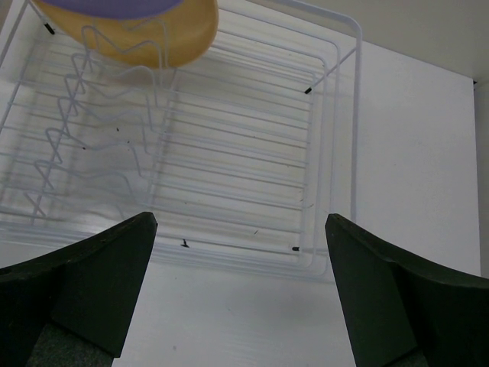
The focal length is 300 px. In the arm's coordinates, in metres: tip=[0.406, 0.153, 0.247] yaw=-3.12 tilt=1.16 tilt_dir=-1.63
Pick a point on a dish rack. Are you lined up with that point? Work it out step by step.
Dish rack: pixel (231, 144)
Where the gripper would land if lowered vertically: (211, 248)
Gap right in the image ≈ 0.021 m
Gap up in the image ≈ 0.138 m
Image right, in the arm's axes = (cos(yaw), sin(yaw)) = (cos(-3.12), sin(-3.12)) = (-1.000, -0.022)
Image up, in the arm's axes = (-sin(yaw), cos(yaw)) = (0.022, -1.000)
Move = gap right × image right + gap up × image up = 0.021 × (-1.000, -0.022) + 0.138 × (0.022, -1.000) = (-0.018, -0.138) m
Goal = tip + move = (0.406, 0.153) + (-0.018, -0.138) = (0.388, 0.015) m
Distance to move = √((-0.018)² + (-0.138)²) = 0.139 m
Lined up (within 0.02 m)? 0.139 ≥ 0.02, so no
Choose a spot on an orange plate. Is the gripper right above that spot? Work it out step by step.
Orange plate: pixel (191, 23)
Where the gripper would land if lowered vertically: (211, 248)
Gap right in the image ≈ -0.039 m
Gap up in the image ≈ 0.228 m
Image right, in the arm's axes = (cos(yaw), sin(yaw)) = (cos(-3.12), sin(-3.12)) = (-1.000, -0.022)
Image up, in the arm's axes = (-sin(yaw), cos(yaw)) = (0.022, -1.000)
Move = gap right × image right + gap up × image up = -0.039 × (-1.000, -0.022) + 0.228 × (0.022, -1.000) = (0.044, -0.227) m
Goal = tip + move = (0.406, 0.153) + (0.044, -0.227) = (0.450, -0.074) m
Distance to move = √(0.044² + (-0.227)²) = 0.231 m
Lined up (within 0.02 m)? 0.231 ≥ 0.02, so no
